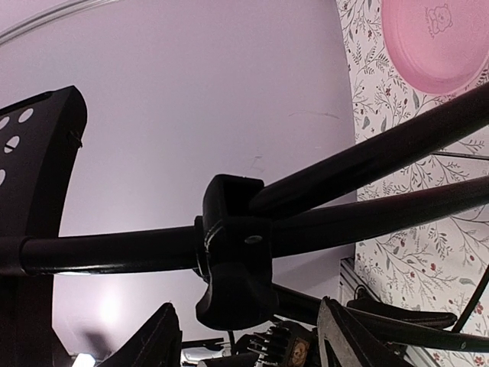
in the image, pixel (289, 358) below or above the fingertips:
below
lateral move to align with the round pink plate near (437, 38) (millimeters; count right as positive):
234
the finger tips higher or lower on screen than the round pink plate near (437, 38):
lower
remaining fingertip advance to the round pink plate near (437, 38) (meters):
0.214
